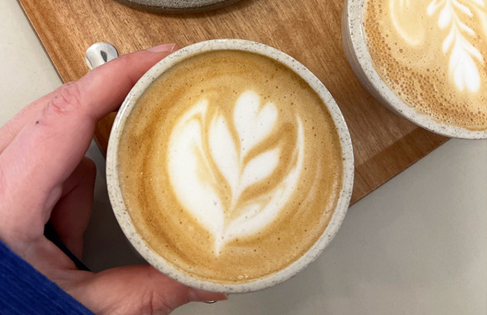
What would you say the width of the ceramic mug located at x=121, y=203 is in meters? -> Maybe 0.092 m.
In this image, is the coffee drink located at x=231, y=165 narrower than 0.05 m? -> nope
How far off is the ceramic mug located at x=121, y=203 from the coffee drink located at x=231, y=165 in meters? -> roughly 0.043 m
